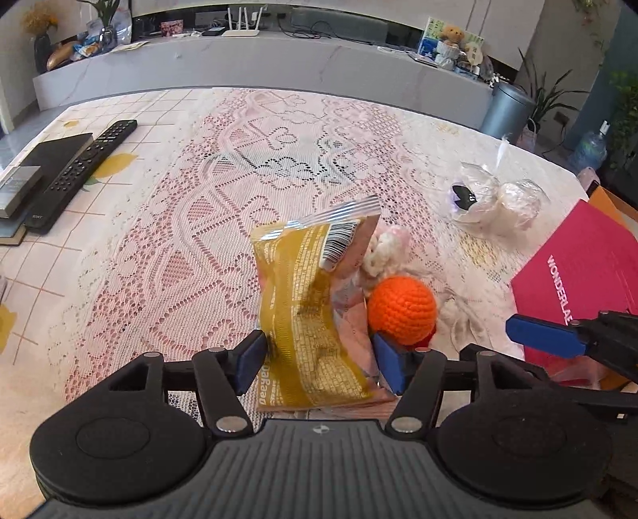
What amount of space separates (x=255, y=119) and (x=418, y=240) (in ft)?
0.856

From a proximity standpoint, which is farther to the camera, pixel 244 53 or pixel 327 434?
pixel 244 53

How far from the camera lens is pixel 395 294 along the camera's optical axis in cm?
15.5

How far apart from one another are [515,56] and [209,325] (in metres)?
2.196

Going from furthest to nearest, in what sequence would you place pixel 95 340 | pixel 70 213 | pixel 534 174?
pixel 534 174
pixel 70 213
pixel 95 340

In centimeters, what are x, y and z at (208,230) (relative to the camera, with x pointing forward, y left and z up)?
(23.4, 9.2, 2.9)

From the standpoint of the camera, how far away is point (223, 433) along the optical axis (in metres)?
0.057

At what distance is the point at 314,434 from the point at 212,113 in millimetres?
417

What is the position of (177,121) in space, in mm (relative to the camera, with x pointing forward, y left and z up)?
(339, 193, 197)

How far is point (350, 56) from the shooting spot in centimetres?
124.4

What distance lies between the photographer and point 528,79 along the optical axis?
4.357ft

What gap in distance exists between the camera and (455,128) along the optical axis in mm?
459

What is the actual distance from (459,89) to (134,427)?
1.836m

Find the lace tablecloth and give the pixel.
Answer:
(180, 248)

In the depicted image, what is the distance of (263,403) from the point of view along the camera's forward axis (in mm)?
137

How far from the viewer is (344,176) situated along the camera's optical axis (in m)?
0.305

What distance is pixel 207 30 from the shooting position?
116.4cm

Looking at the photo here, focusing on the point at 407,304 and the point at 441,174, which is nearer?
the point at 407,304
